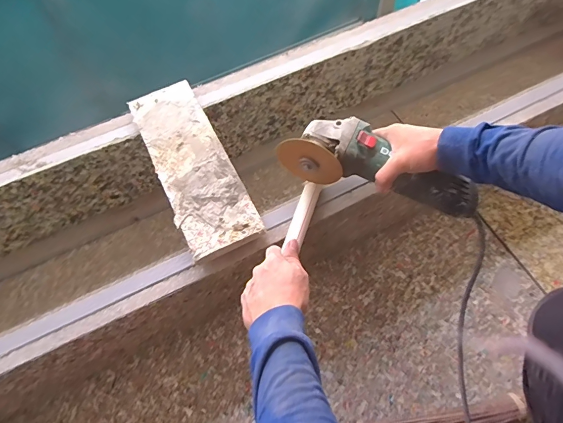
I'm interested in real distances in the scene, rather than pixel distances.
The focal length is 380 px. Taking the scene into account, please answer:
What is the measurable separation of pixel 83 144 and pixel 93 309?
29.1 centimetres

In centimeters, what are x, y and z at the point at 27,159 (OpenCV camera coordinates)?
(-43.1, -8.9, 64.2)

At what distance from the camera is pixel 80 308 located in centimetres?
52.5

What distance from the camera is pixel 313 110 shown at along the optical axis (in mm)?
830

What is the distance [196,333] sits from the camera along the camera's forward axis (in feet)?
2.297

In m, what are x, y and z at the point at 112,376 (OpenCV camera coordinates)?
(-0.299, 0.290, 0.667)

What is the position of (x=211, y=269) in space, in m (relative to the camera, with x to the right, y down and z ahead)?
(-0.102, 0.084, 0.550)

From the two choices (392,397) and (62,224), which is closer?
(392,397)

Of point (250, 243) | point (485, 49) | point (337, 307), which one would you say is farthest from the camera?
point (485, 49)

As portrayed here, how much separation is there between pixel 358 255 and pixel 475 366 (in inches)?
10.98

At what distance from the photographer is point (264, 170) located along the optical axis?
2.793 ft

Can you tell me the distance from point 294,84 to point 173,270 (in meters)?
0.429

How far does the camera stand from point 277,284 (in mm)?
456

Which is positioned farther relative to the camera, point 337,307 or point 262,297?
point 337,307

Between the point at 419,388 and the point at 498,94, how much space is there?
0.724 meters

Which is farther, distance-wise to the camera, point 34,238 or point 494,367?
point 34,238

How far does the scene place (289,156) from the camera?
0.547 metres

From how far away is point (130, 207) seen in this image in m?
0.797

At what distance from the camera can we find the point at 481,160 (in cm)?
44.6

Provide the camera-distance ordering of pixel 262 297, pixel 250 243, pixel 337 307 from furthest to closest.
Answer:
pixel 337 307, pixel 250 243, pixel 262 297

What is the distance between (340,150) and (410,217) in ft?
1.162

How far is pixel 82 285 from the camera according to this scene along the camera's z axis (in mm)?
749

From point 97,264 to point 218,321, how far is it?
27.9 centimetres
